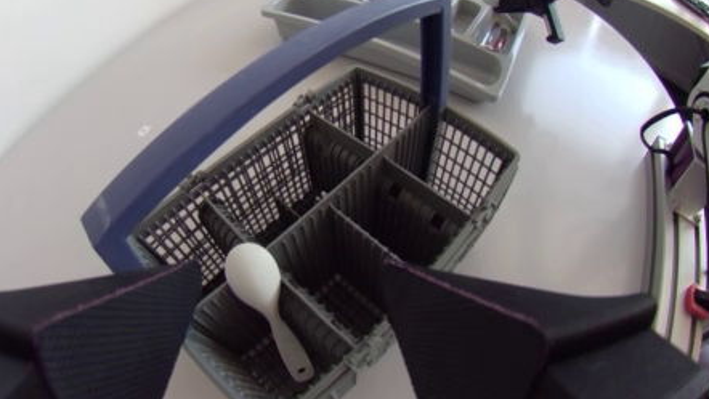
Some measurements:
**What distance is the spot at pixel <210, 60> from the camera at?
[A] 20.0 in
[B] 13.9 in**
A

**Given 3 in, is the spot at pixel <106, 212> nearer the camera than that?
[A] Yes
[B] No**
B

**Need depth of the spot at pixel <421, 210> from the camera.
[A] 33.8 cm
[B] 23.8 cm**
B

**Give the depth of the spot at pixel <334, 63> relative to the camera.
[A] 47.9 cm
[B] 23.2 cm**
A

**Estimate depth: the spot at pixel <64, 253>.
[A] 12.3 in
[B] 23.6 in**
A

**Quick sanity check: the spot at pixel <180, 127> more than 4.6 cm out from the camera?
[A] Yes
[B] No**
A

